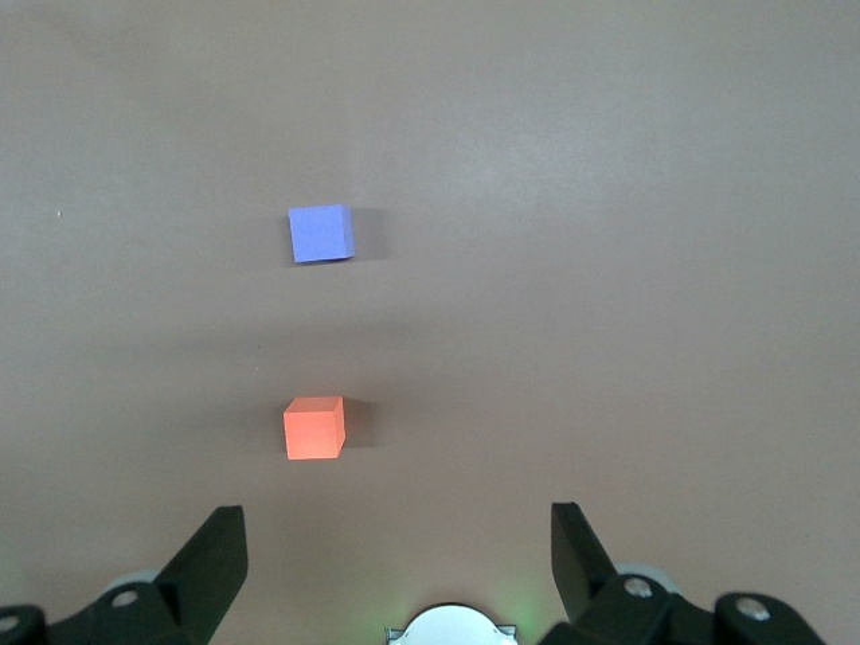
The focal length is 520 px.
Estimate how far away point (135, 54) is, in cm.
61.2
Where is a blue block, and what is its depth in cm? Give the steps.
Pixel: (320, 229)
Endpoints: (292, 236), (352, 230)
Size in the image = √((352 − 292)² + (236 − 230)²) = 60 px
Real size ≈ 6.9 cm
Depth = focal length × real size / size in the image = 520 × 6.9 / 60 = 59.8 cm
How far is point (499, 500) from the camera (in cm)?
71.0
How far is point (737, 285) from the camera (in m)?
0.646
